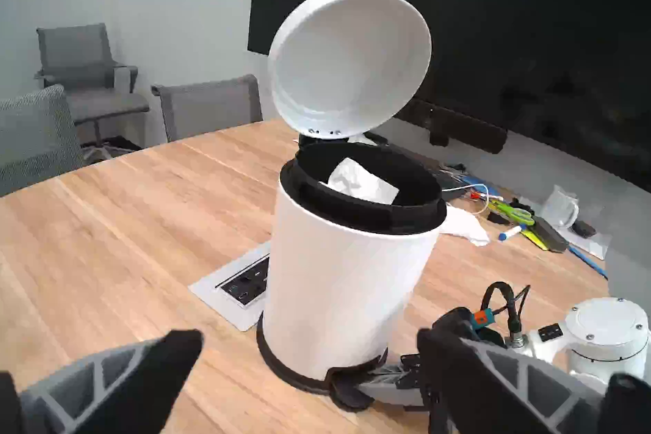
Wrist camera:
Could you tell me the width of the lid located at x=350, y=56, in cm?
16.9

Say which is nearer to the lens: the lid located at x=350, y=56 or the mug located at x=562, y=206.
lid

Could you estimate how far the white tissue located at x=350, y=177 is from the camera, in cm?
36.0

